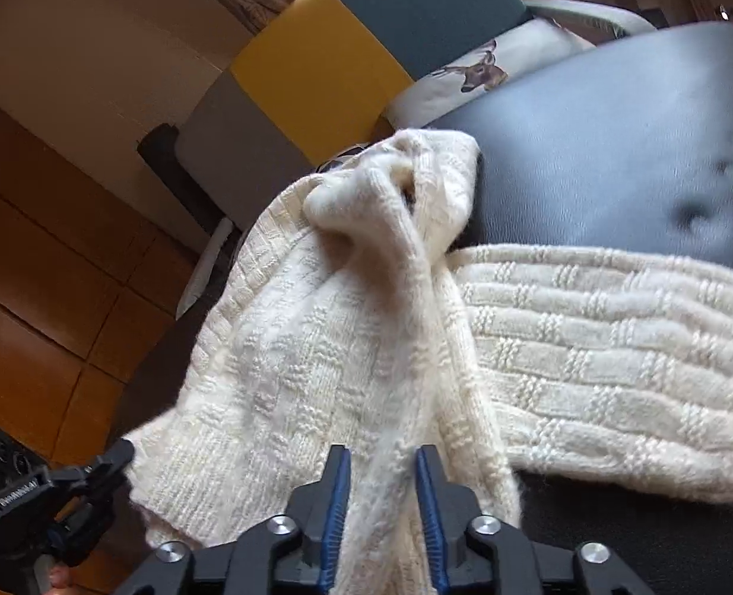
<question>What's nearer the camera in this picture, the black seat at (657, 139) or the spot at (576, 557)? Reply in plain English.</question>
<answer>The closer one is the spot at (576, 557).</answer>
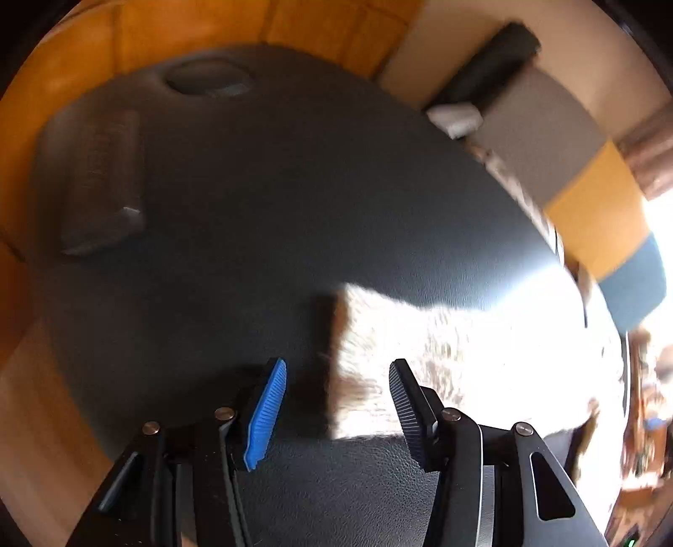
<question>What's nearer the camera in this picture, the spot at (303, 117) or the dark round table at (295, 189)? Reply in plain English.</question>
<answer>The closer one is the dark round table at (295, 189).</answer>
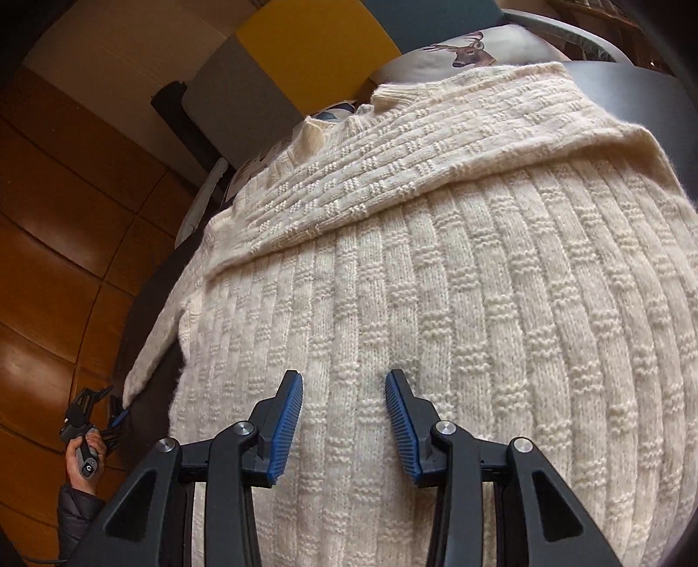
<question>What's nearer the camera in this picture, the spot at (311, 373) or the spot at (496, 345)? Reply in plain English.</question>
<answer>The closer one is the spot at (496, 345).</answer>
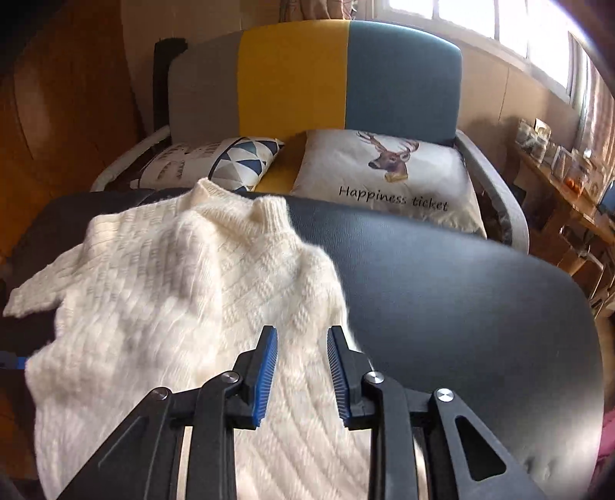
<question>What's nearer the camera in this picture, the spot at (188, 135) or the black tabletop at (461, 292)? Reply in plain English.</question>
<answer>The closer one is the black tabletop at (461, 292).</answer>
